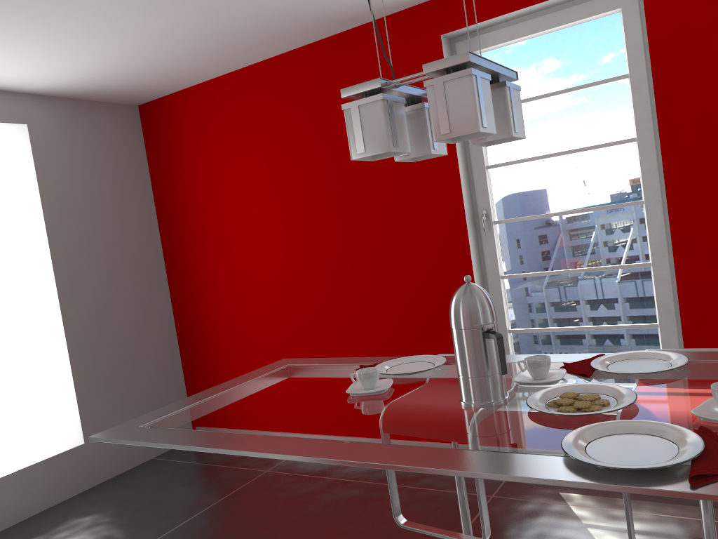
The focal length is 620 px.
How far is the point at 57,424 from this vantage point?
424 centimetres

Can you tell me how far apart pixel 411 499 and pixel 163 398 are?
2262mm

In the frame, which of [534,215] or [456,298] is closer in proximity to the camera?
[456,298]

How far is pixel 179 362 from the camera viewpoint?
4821 mm

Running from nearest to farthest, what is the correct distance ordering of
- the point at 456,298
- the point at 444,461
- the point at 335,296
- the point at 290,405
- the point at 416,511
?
the point at 444,461 < the point at 456,298 < the point at 290,405 < the point at 416,511 < the point at 335,296

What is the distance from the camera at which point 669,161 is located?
2.88 meters

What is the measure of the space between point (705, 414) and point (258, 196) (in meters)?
3.46

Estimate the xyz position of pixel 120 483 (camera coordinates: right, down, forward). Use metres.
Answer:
(-1.57, 1.42, 4.11)

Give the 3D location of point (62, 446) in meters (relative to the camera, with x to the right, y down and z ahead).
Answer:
(-1.96, 1.17, 4.10)

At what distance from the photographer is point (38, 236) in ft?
13.4

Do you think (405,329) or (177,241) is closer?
(405,329)

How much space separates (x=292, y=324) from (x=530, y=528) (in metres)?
2.04

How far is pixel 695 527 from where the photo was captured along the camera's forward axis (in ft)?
8.46

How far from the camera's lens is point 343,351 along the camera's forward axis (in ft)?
13.1

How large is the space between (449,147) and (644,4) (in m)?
1.14

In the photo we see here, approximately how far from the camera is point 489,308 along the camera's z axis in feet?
4.45

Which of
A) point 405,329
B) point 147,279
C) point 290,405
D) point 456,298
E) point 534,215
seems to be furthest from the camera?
point 147,279

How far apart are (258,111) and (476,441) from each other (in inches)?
132

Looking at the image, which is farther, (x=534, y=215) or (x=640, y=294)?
(x=534, y=215)

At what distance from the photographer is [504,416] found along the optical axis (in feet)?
4.19

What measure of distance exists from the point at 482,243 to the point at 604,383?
2.24m

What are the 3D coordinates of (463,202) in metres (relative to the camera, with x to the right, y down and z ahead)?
(0.58, -0.37, 3.44)

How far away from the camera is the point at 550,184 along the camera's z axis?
3296 mm
